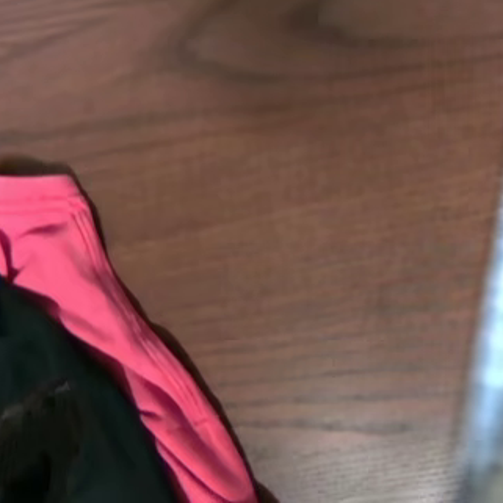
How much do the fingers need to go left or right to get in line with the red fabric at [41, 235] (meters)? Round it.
0.17m left
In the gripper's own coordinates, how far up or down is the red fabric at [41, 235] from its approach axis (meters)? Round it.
0.07m down
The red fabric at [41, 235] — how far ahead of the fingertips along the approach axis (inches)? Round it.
around 8in
